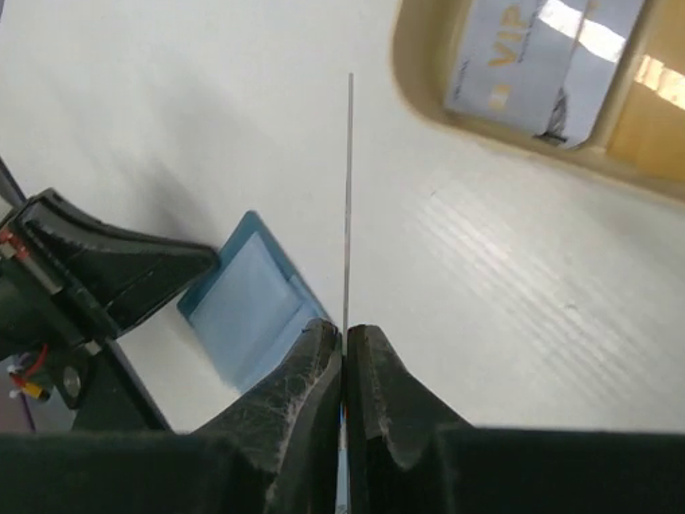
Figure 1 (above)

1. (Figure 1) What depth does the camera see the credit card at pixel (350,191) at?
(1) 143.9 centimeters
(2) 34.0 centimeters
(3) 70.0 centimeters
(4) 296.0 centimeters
2
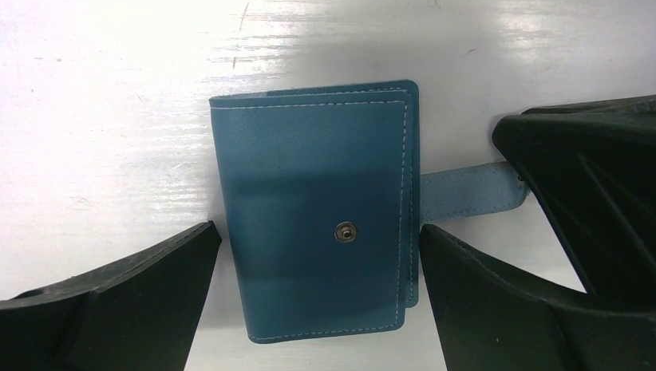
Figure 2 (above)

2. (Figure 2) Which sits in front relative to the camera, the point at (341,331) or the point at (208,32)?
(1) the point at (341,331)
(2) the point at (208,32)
2
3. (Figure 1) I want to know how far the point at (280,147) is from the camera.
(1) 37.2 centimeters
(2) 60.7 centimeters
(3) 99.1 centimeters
1
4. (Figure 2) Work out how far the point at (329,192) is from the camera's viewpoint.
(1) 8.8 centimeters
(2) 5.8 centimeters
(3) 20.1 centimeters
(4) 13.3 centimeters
4
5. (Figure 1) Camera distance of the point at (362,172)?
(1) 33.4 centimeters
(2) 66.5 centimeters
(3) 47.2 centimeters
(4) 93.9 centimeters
1
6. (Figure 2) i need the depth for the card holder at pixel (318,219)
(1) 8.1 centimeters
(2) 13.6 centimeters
2
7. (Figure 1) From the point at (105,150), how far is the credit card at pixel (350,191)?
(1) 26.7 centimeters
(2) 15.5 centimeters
1
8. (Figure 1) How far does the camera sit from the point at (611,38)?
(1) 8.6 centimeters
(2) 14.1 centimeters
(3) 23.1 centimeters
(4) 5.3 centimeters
3
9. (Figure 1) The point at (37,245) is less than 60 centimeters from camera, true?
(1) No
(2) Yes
2
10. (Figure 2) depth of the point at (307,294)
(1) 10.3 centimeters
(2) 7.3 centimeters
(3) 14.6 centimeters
3
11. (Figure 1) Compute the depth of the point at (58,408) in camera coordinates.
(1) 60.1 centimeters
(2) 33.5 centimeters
1
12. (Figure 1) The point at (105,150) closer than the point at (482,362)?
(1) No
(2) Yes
1
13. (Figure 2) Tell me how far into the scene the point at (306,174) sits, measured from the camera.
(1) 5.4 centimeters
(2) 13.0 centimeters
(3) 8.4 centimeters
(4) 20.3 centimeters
2
